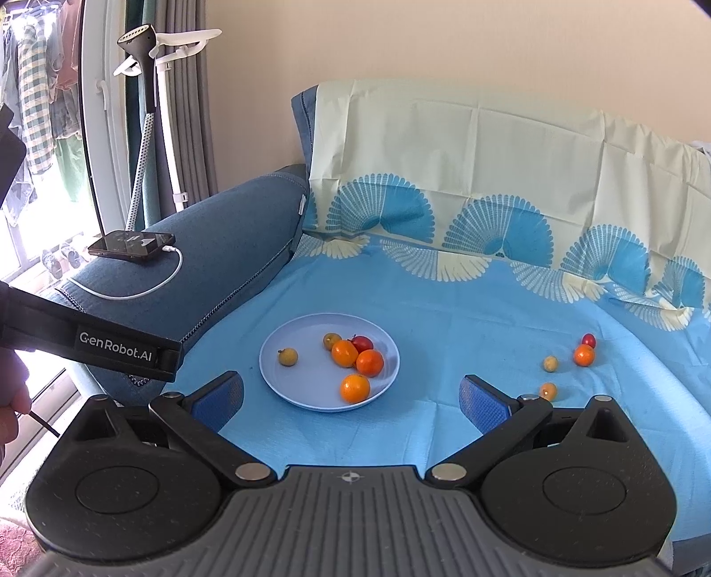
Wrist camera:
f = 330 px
> The smaller orange located at x=354, y=387 width? I need it in centimeters.
The estimated width of the smaller orange located at x=354, y=387 is 3.8 centimetres.
> If you measured straight from the smaller orange located at x=354, y=387 to the tiny red fruit located at x=361, y=343 with a ruler, what would you get? I need it in centimeters.
The 3D distance between the smaller orange located at x=354, y=387 and the tiny red fruit located at x=361, y=343 comes to 9.5 centimetres.
> Which is farther away in this picture, the smaller orange located at x=354, y=387 or the blue cloth located at x=487, y=327?
Between the smaller orange located at x=354, y=387 and the blue cloth located at x=487, y=327, the greater distance from the camera belongs to the blue cloth.
